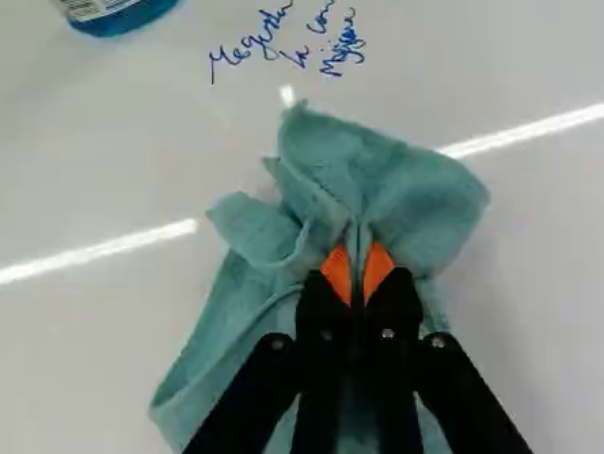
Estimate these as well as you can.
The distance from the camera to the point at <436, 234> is 0.16 m.
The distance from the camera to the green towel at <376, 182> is 0.16 m.
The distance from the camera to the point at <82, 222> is 0.28 m.
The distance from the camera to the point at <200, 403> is 0.18 m.
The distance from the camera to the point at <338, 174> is 0.17 m.
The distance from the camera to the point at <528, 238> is 0.19 m.
